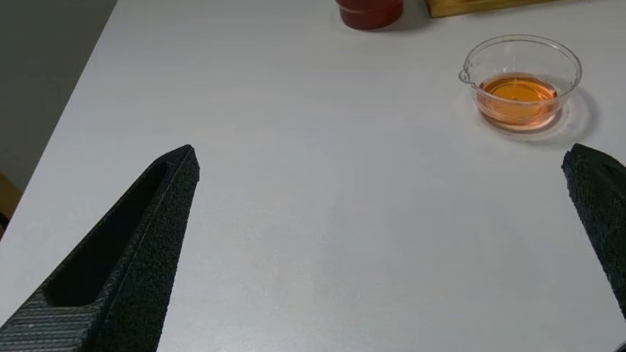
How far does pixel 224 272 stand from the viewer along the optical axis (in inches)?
13.26

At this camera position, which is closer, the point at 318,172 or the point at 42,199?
the point at 318,172

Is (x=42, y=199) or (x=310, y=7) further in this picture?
(x=310, y=7)

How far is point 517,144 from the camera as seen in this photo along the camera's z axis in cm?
35.7

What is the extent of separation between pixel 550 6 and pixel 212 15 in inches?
14.97

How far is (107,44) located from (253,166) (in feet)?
1.015

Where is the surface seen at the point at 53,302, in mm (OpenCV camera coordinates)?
(-42, 21, 80)

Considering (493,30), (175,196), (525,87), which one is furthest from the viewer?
(493,30)

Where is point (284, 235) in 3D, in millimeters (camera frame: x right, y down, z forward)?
(-20, 43, 347)

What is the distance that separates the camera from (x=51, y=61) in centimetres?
81.8

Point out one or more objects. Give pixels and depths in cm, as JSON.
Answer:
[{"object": "white table", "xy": [335, 243], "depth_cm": 33.4}]

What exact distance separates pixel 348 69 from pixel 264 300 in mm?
238

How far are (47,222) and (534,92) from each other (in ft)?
1.374

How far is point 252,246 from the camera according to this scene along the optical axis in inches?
13.65

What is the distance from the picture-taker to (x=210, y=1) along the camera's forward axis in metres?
0.600

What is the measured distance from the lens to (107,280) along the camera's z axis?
0.084m

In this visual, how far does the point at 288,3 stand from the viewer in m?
0.559

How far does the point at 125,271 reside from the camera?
0.281ft
